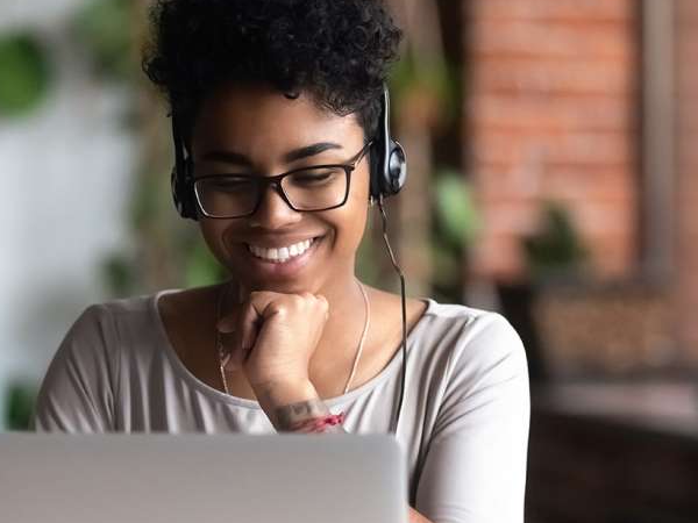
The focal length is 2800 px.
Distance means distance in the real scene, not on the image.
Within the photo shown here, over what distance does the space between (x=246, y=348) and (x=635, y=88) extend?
5834 mm

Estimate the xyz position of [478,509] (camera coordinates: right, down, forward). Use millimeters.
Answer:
(103, 198, 2230)

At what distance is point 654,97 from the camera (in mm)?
7992

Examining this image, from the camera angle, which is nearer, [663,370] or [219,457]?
[219,457]

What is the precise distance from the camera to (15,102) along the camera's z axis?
346 inches

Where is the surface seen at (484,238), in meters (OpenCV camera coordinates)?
(0.39, -0.07, 8.05)

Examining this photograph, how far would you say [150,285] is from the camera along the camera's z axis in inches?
353

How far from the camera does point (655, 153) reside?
26.4ft

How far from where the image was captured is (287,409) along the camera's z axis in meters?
2.22

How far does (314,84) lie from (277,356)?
23cm

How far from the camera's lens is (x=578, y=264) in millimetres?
7640

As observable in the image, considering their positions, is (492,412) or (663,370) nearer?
(492,412)

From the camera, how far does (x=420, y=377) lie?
2.43 meters

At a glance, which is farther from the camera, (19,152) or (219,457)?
(19,152)

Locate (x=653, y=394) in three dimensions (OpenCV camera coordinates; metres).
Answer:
(0.77, 0.34, 7.06)

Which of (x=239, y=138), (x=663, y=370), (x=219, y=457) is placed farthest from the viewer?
(x=663, y=370)

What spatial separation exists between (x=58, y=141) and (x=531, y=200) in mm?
1827

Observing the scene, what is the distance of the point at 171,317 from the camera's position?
261cm

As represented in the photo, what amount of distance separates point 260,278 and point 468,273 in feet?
18.7

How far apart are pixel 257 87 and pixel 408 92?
558 centimetres

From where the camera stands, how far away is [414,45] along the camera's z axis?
26.7 feet

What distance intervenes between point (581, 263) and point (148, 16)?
513 cm

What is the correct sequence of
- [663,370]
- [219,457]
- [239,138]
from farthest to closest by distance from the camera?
[663,370] > [239,138] > [219,457]
